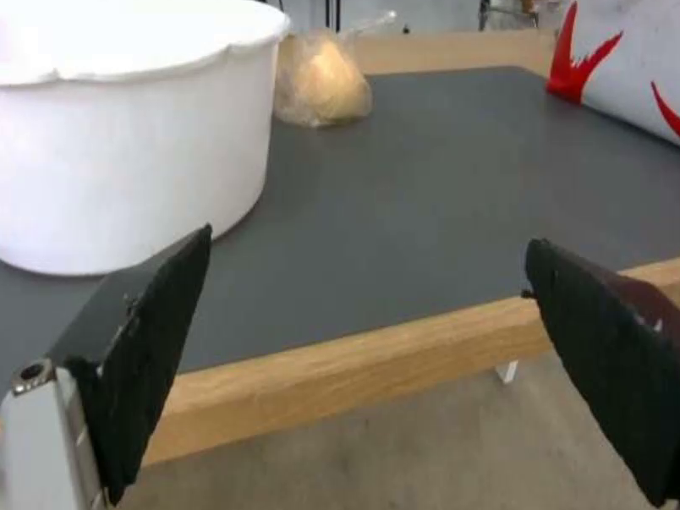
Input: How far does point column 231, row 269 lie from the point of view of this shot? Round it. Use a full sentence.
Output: Judging by eye, point column 231, row 269 is 24 cm from the camera.
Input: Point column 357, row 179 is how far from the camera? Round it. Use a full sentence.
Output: Along the camera's viewing axis, point column 357, row 179 is 34 cm out.
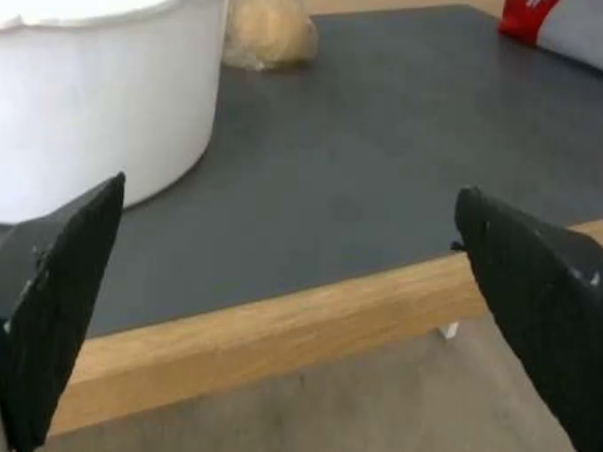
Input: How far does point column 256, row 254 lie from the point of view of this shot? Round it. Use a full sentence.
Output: Judging by eye, point column 256, row 254 is 23 cm from the camera.
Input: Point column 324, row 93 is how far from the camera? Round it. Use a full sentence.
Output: Along the camera's viewing axis, point column 324, row 93 is 40 cm out.
